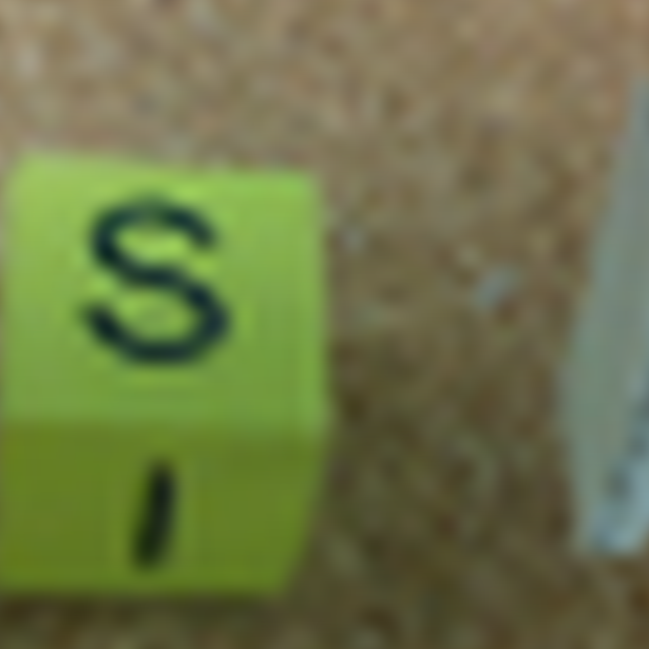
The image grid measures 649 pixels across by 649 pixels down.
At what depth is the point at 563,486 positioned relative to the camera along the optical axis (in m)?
0.243

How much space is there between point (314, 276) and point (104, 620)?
0.160 ft

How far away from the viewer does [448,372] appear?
0.250 meters

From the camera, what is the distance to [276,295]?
206 millimetres

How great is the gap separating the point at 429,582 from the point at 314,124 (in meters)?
0.069

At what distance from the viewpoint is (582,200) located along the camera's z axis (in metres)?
0.268

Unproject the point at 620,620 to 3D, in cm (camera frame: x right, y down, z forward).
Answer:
(3.4, 3.4, 23.3)

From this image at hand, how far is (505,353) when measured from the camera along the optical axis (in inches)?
9.94

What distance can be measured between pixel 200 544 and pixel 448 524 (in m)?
0.035

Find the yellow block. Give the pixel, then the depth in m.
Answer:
[162,372], 0.200 m

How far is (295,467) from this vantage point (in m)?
0.203

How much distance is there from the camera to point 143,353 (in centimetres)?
20.1

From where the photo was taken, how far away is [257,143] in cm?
26.7

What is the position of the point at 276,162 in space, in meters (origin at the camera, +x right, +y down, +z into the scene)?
(-0.006, -0.021, 0.265)

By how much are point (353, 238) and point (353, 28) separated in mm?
36
